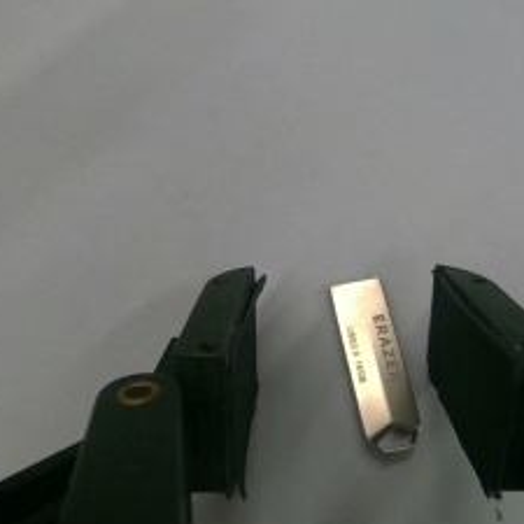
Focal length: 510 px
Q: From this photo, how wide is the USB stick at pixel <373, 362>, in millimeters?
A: About 12mm.
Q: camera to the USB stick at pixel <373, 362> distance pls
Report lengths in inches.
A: About 4.4in.
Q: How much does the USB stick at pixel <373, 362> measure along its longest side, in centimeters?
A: Probably 3.8cm.
